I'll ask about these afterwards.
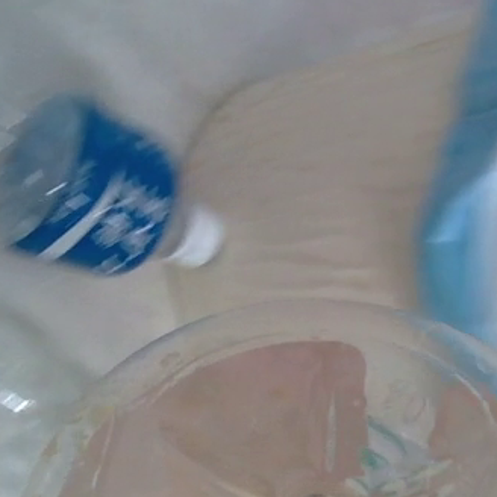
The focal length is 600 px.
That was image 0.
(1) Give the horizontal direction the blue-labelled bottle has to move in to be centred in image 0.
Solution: Right.
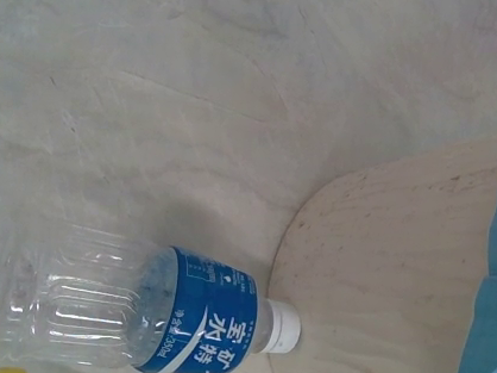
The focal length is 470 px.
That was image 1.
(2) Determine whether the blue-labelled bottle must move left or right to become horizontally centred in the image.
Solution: Right.
